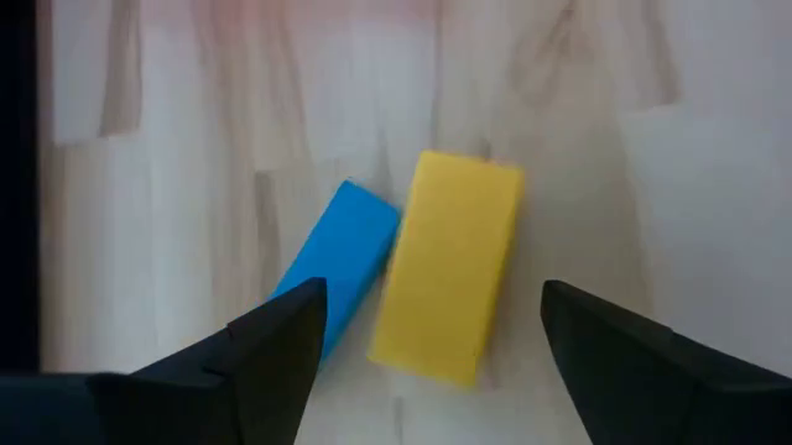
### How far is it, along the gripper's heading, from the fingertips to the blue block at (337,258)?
2.0 centimeters along the approach axis.

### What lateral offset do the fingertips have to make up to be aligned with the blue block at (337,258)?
Should be 3.0 centimeters to the left.

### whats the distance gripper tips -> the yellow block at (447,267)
Looks like 0.8 centimeters.

